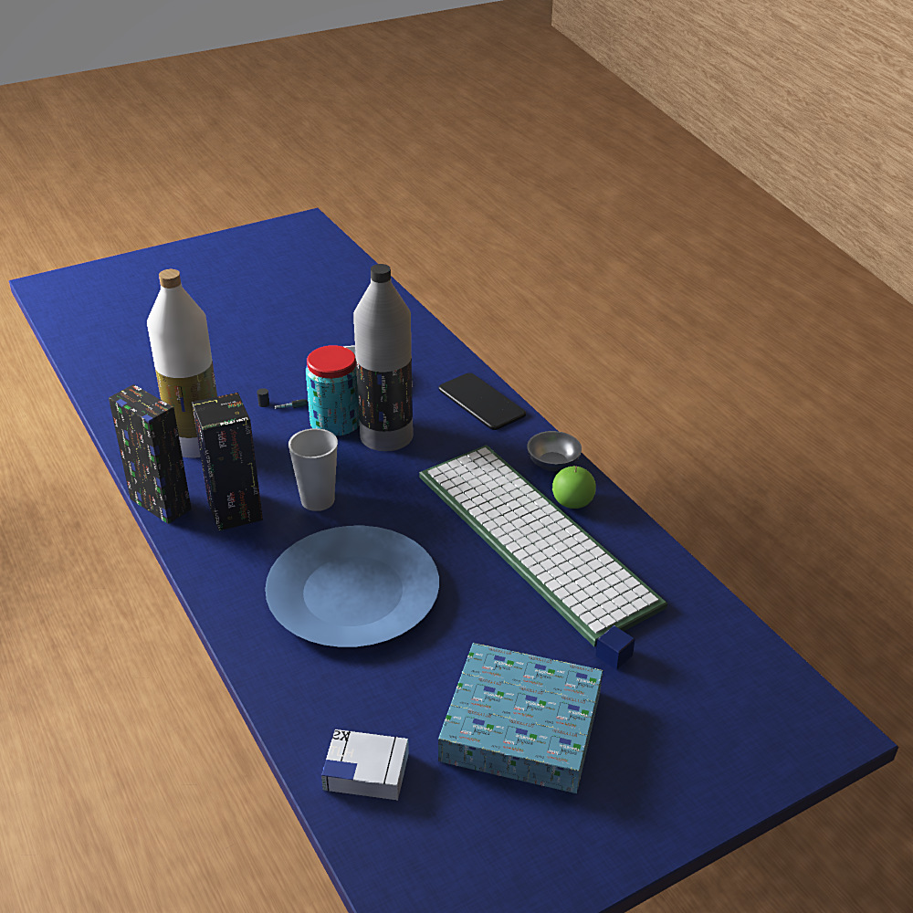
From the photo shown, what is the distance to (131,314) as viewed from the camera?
222.3cm

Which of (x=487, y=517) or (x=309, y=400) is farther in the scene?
(x=309, y=400)

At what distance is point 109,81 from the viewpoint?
5.456 metres

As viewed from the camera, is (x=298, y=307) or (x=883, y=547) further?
(x=883, y=547)

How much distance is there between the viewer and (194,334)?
1.745 metres

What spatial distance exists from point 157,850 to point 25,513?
1126mm

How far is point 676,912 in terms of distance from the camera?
83.77 inches

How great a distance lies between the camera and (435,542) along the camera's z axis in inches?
67.50

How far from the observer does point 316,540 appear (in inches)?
66.65

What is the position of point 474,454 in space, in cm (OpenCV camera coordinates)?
(2.9, -0.4, 185.7)

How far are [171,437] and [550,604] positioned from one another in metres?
0.595

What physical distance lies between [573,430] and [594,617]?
176.0cm

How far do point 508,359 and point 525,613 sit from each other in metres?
2.058

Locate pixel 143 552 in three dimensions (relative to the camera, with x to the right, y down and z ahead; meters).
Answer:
(-0.779, 0.240, 2.883)

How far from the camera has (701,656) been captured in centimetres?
154.0

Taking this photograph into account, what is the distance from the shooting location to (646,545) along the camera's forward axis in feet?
5.621

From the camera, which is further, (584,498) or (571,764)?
(584,498)

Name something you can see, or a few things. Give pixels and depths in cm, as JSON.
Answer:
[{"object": "box", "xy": [365, 764], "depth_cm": 136.4}, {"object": "bottle", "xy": [181, 355], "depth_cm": 175.3}]
